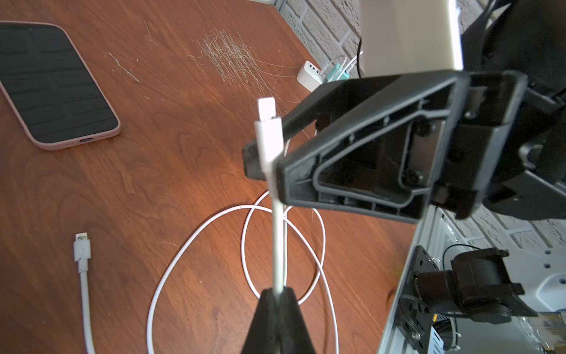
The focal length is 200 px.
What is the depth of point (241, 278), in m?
0.24
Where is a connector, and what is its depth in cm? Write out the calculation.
Position in the image: (81, 245)
Endpoints: (81, 233), (83, 271)
Span in the image = √((83 - 81)² + (271 - 233)²) = 38 px
Real span ≈ 3.3 cm
Distance from the camera = focal length · real span / span in the image = 200 · 3.3 / 38 = 17.4 cm
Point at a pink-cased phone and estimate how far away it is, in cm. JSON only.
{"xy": [95, 135], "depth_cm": 21.7}
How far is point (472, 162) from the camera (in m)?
0.09
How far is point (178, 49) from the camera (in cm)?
33.7
